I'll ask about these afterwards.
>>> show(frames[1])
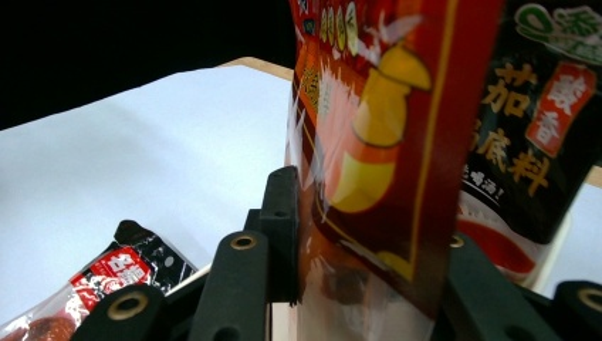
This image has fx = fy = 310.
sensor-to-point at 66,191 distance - 336 mm
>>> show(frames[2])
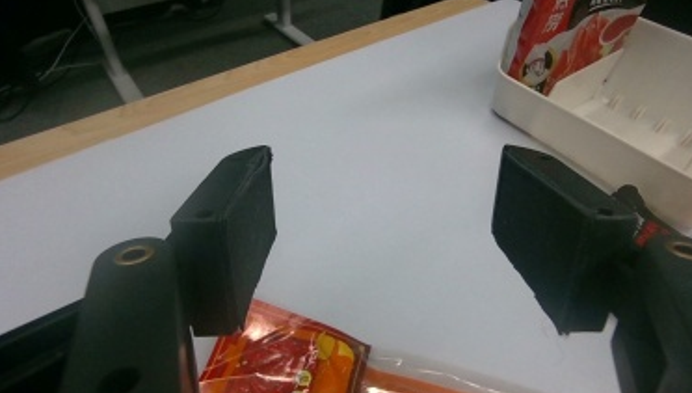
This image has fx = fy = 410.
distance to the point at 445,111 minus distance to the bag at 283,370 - 193 mm
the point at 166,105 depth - 435 mm
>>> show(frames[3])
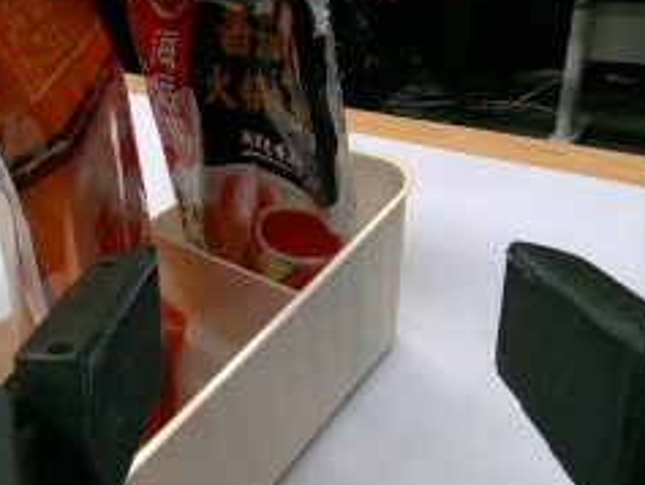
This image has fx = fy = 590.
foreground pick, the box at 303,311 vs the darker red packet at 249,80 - the box
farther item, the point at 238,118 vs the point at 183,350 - the point at 183,350
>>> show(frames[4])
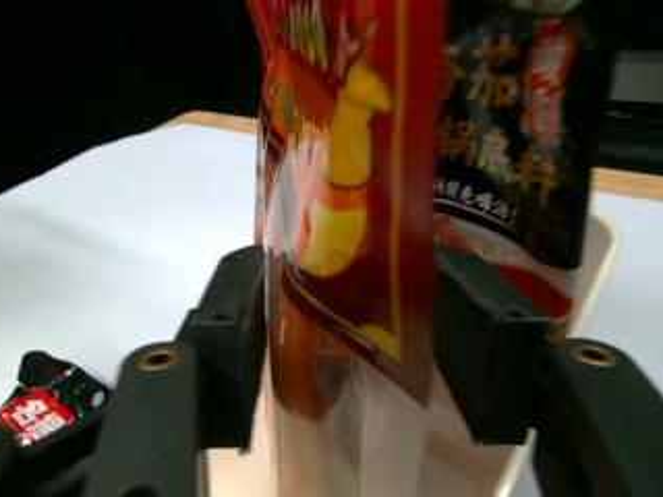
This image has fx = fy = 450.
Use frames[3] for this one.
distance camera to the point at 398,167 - 256 mm
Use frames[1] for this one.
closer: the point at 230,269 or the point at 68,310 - the point at 230,269
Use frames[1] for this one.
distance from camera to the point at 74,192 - 334 mm
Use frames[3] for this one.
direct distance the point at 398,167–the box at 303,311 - 88 mm
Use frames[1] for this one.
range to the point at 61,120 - 463 mm
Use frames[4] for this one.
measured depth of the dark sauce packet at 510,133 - 148 mm
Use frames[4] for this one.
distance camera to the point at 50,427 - 234 mm
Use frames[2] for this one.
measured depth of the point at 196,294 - 77 mm
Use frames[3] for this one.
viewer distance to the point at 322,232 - 223 mm
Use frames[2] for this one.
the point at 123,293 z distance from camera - 63 mm
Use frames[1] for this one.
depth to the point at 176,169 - 359 mm
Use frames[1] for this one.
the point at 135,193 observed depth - 328 mm
